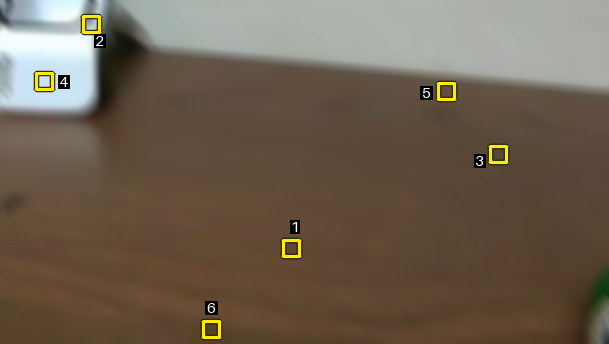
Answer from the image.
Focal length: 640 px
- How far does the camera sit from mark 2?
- 48.2 cm.
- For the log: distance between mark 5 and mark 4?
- 35.1 cm.
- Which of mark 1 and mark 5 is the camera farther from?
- Mark 5.
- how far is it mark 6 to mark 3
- 28.1 cm.
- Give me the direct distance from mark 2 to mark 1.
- 24.5 cm.
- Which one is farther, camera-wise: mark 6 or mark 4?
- Mark 4.
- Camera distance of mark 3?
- 50.2 cm.
